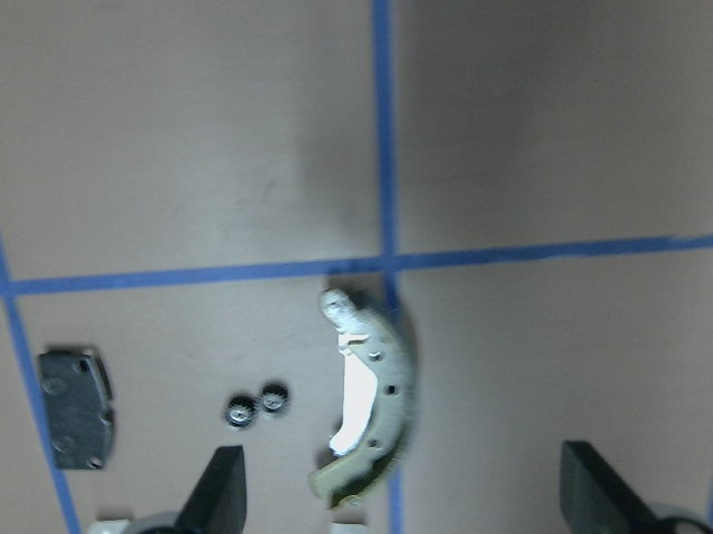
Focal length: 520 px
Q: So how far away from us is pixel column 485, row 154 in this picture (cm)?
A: 30.9
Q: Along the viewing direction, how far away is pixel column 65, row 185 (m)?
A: 0.311
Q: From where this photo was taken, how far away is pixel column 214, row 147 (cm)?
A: 30.5
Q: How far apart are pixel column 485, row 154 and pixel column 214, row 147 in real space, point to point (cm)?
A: 16.1
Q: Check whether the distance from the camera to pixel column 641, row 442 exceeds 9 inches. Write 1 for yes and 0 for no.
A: 1
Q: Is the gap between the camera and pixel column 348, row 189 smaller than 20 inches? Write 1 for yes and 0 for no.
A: 1
